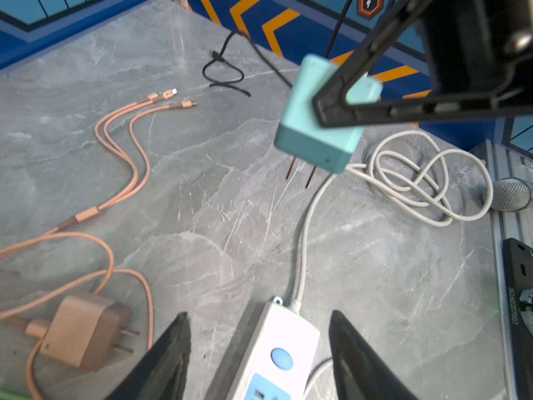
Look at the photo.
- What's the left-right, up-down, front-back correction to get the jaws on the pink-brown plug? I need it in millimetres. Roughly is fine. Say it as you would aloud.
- one hundred thirty-three millimetres to the left, then seventy-four millimetres down, then forty-seven millimetres forward
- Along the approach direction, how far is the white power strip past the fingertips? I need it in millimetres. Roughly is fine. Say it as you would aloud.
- fifty-six millimetres
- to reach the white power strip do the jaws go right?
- yes
